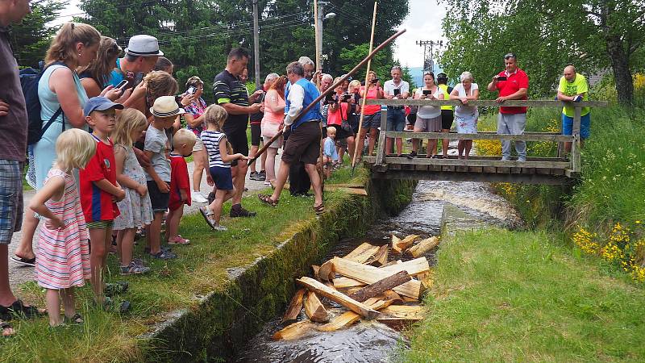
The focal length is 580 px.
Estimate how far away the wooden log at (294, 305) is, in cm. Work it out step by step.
Edges: (303, 288), (286, 322)
Physical size: about 37.9 cm
Size in the image = sqrt((303 - 286)^2 + (322 - 288)^2) = 38 px
Distance = focal length * physical size / size in the image = 580 * 37.9 / 38 = 578.5 cm
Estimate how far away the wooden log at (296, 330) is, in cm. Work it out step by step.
Edges: (274, 339), (313, 323)
Physical size: about 39.1 cm
Size in the image = sqrt((313 - 274)^2 + (339 - 323)^2) = 42 px
Distance = focal length * physical size / size in the image = 580 * 39.1 / 42 = 540.0 cm
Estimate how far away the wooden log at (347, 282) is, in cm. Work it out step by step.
Edges: (334, 286), (365, 284)
Physical size: about 35.3 cm
Size in the image = sqrt((365 - 334)^2 + (286 - 284)^2) = 31 px
Distance = focal length * physical size / size in the image = 580 * 35.3 / 31 = 660.5 cm
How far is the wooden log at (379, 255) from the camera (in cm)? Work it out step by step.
Edges: (387, 244), (370, 265)
Physical size: about 35.3 cm
Size in the image = sqrt((387 - 370)^2 + (265 - 244)^2) = 27 px
Distance = focal length * physical size / size in the image = 580 * 35.3 / 27 = 758.3 cm
